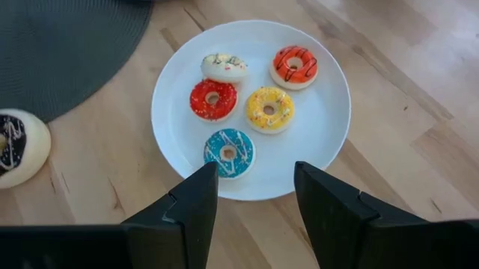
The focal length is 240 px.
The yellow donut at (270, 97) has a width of 4.5 centimeters.
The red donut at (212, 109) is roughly 4.7 centimeters across.
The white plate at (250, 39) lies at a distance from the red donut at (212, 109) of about 10.1 centimeters.
